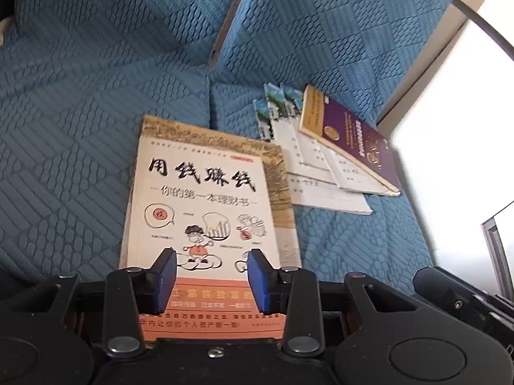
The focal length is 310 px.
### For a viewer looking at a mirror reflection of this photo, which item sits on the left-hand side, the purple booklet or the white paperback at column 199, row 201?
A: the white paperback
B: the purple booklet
B

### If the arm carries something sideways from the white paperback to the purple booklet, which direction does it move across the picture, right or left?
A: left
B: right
B

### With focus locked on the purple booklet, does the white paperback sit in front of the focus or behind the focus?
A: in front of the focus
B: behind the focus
A

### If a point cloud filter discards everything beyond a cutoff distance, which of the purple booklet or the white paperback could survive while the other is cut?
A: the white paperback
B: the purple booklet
A

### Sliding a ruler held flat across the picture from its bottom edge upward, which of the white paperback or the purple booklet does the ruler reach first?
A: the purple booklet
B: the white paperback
B

